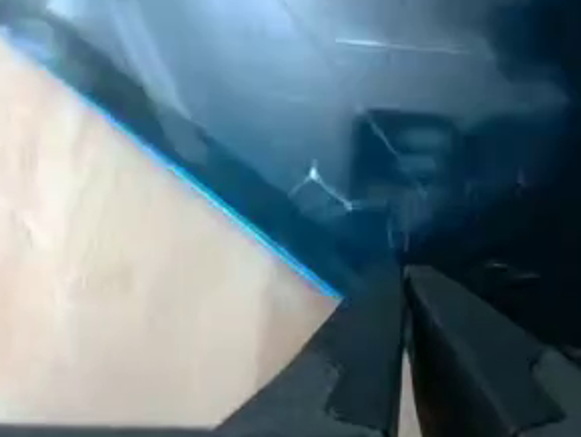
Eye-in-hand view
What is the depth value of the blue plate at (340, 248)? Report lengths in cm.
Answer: Approximately 13.1 cm
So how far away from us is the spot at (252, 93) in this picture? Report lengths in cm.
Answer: Approximately 13.7 cm
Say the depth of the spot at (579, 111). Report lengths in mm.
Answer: Approximately 121 mm
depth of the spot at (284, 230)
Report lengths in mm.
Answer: Approximately 134 mm
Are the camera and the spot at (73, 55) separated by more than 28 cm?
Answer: No
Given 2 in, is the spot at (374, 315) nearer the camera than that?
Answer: No
